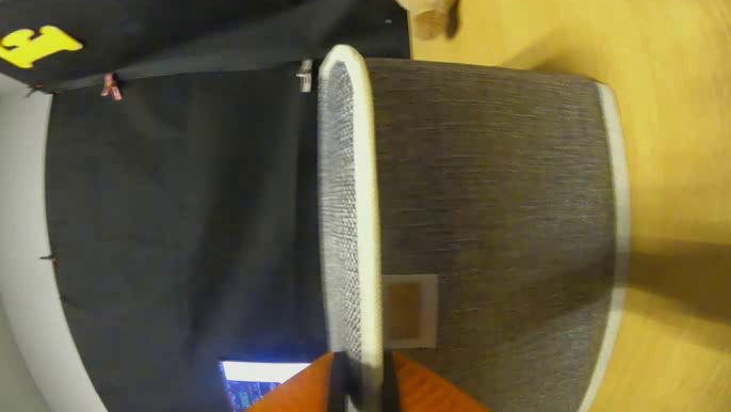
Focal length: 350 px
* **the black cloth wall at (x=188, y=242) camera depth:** 1.036m
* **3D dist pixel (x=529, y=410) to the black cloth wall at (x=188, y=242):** 1.111m
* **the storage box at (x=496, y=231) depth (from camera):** 0.148m
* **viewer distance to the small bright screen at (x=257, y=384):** 0.932m
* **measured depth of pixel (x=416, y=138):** 0.143m
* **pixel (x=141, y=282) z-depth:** 1.028m
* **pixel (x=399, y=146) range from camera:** 0.142m
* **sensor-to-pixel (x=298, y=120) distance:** 1.033m
